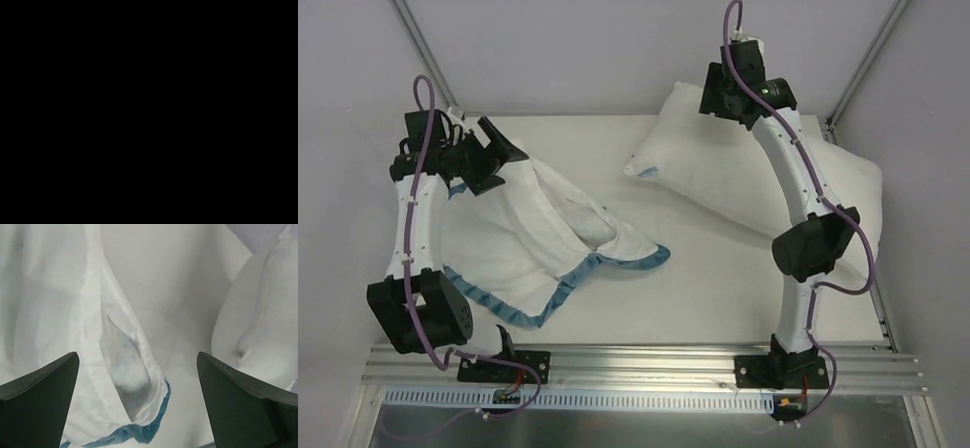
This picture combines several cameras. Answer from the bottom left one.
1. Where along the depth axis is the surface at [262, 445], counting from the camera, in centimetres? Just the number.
7.4
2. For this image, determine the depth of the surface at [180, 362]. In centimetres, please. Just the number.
58.5
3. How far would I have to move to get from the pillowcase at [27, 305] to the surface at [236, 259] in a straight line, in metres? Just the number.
0.606
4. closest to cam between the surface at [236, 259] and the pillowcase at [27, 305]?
pillowcase at [27, 305]
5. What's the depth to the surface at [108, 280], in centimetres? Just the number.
32.8
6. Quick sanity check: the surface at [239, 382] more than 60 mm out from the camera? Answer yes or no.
yes
